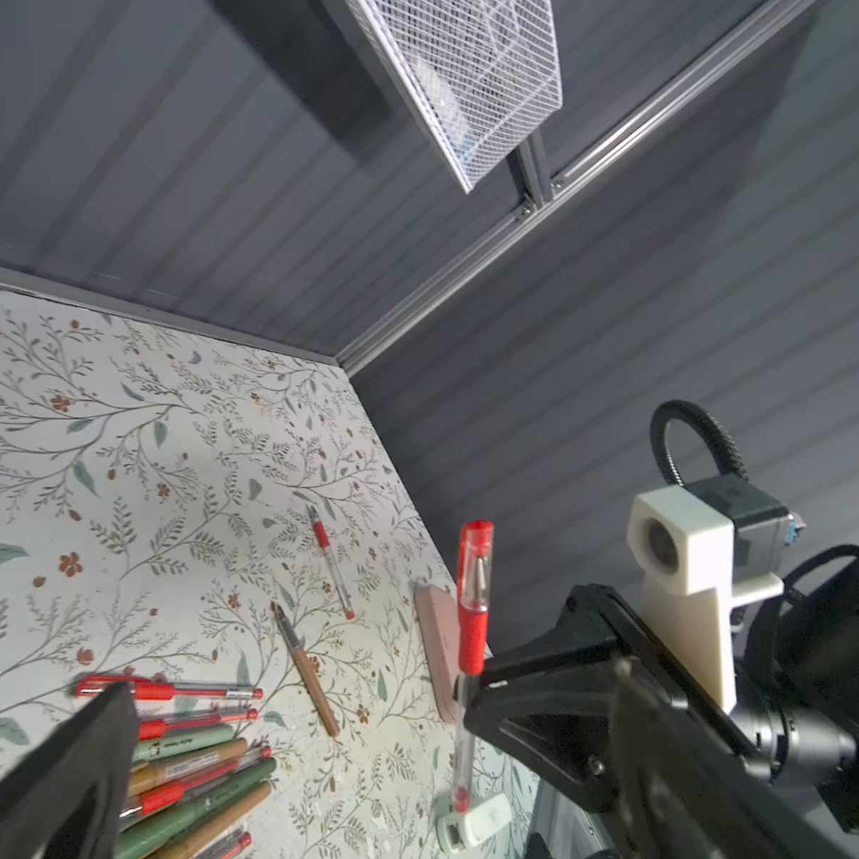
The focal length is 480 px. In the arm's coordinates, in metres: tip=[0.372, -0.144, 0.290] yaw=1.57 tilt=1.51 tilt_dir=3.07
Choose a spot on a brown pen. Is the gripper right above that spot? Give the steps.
Brown pen: pixel (282, 621)
Where the gripper would land: left of the image
Error right in the image ≈ 0.165 m
Error up in the image ≈ 0.246 m
Image right, in the arm's axes = (cos(yaw), sin(yaw)) = (cos(1.57), sin(1.57)) = (0.001, 1.000)
Image up, in the arm's axes = (-sin(yaw), cos(yaw)) = (-1.000, 0.001)
Move = error right · image right + error up · image up = 0.165 · (0.001, 1.000) + 0.246 · (-1.000, 0.001) = (-0.246, 0.165) m
Goal = tip + move = (0.372, -0.144) + (-0.246, 0.165) = (0.126, 0.021) m
Length of the move = √((-0.246)² + 0.165²) = 0.296 m
Lined up (within 0.02 m)? 0.296 ≥ 0.02, so no
